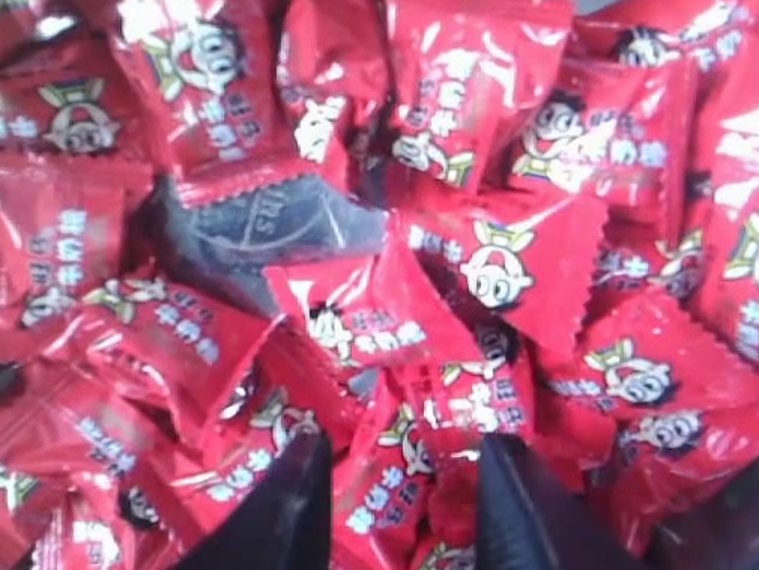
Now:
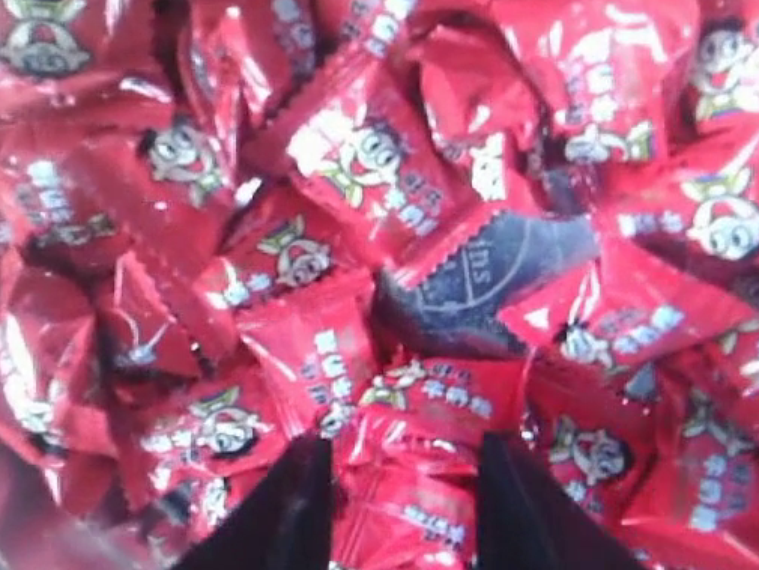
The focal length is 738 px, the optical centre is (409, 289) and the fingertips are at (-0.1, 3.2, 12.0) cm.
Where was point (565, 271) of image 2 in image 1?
[344, 255]
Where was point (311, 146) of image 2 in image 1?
[146, 14]
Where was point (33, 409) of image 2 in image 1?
out of view
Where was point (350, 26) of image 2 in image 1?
out of view
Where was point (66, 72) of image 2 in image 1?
out of view
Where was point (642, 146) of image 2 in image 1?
[459, 173]
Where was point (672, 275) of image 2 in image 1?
[432, 298]
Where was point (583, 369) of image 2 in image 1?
[320, 351]
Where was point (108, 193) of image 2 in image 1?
out of view
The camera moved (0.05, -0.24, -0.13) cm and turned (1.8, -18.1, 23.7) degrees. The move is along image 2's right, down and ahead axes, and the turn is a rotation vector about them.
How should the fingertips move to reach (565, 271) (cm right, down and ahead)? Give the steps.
Match in image 1: (344, 255)
Lens distortion: small
With the camera's turn undone = (344, 255) rotated by (-1.8, 18.1, -23.7) degrees = (570, 258)
Parallax in y = 258 − 271 = -13 px
Pixels from centre = 258 − 289 = -31 px
Depth = (focal length × move down − pixels from centre × move ahead) ÷ parallax = (738 × (-0.24) − (-31) × (-0.13)) ÷ (-13) = (-177.12 − 4.03) ÷ (-13) = -181.15 ÷ (-13) = 13.9 cm
Right of the camera = (x − centre x) × depth ÷ focal length = (565 − 409) × 13.9 ÷ 738 = 2.9 cm
Down from the camera = (y − centre y) × depth ÷ focal length = (271 − 289) × 13.9 ÷ 738 = -0.3 cm
Offset = (right, down, depth) − fingertips = (2.9, -0.3, 13.9) − (-0.1, 3.2, 12.0) = (3.0, -3.5, 1.9) cm
Between the fingers? no
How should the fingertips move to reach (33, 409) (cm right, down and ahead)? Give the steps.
Match in image 1: out of view, so can't triangulate
Estimated depth ≈ 14.6 cm
Right of the camera = (x − centre x) × depth ÷ focal length = (33 − 409) × 14.6 ÷ 738 = -7.4 cm
Down from the camera = (y − centre y) × depth ÷ focal length = (409 − 289) × 14.6 ÷ 738 = 2.4 cm
Offset = (right, down, depth) − fingertips = (-7.4, 2.4, 14.6) − (-0.1, 3.2, 12.0) = (-7.3, -0.8, 2.6) cm
Between the fingers? no
